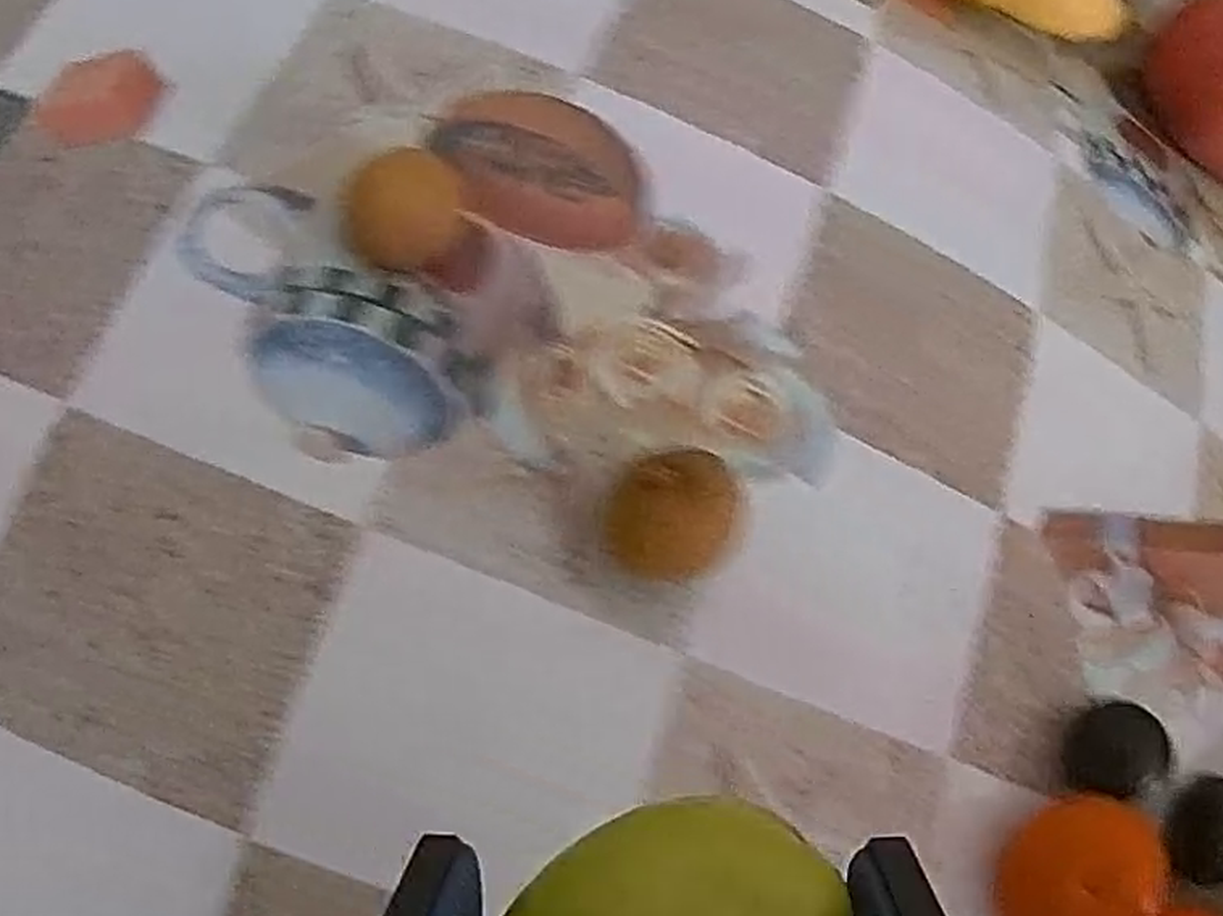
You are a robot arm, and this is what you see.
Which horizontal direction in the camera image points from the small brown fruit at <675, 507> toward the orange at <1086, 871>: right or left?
right
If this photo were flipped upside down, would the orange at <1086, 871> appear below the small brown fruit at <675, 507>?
no
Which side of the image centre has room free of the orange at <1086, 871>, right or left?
left
